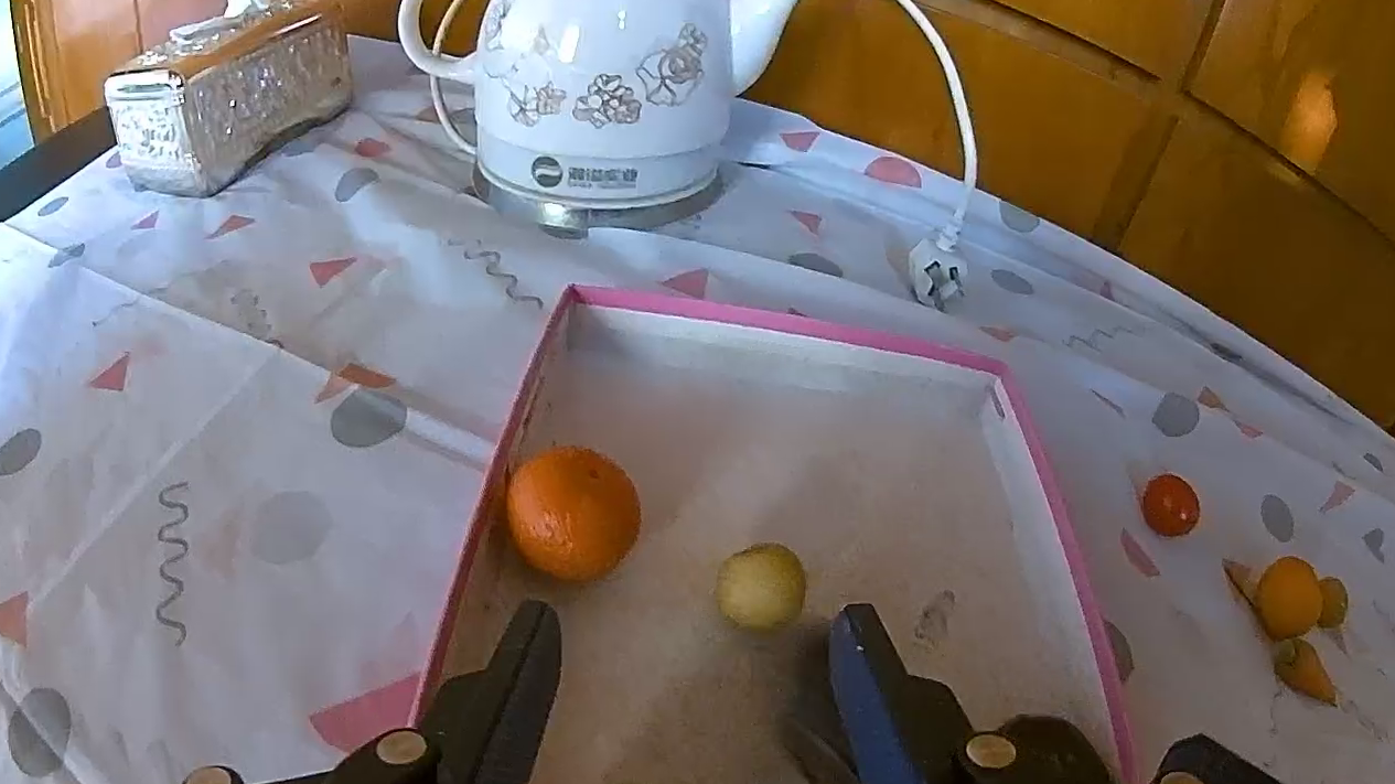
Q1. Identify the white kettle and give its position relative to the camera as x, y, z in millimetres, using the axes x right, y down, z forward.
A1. (-39, -177, 286)

